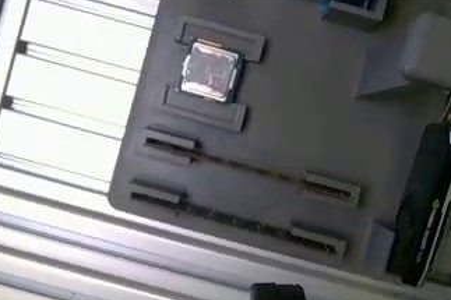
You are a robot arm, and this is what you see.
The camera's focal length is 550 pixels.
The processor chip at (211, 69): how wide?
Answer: Maybe 0.036 meters.
